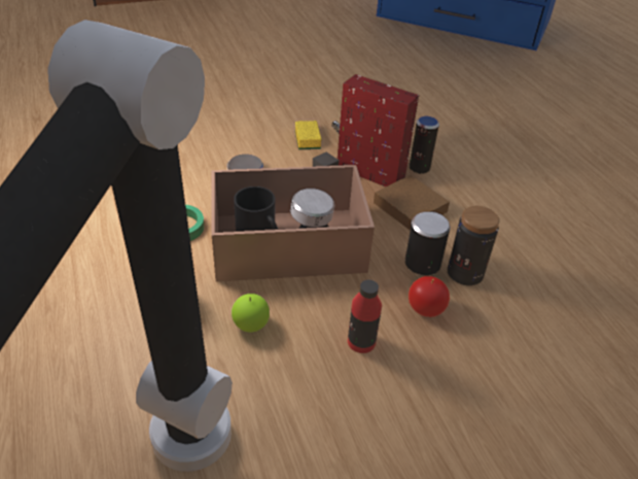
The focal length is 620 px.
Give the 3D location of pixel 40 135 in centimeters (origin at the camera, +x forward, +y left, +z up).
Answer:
(49.8, 22.5, 8.4)

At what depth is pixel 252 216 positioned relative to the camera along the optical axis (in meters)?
1.197

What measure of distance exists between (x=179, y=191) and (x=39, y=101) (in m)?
1.253

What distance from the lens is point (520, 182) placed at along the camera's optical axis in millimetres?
1484

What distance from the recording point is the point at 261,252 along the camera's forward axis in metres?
1.159

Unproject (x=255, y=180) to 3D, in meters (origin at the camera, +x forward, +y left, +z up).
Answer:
(1.286, 0.132, 0.122)

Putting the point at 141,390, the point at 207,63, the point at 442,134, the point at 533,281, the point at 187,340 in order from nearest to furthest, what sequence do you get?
the point at 187,340 → the point at 141,390 → the point at 533,281 → the point at 442,134 → the point at 207,63

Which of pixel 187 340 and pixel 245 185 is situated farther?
pixel 245 185

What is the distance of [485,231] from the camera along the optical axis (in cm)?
111.9

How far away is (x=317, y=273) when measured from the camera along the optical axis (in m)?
1.215

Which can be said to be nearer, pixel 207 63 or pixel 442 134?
pixel 442 134

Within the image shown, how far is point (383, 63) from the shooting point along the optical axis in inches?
75.91

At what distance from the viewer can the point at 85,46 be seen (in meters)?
0.516

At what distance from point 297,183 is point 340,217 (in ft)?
0.405

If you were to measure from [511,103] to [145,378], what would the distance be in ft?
4.429

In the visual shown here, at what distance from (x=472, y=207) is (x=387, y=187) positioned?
0.901 ft

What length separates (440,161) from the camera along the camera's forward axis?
1537 millimetres
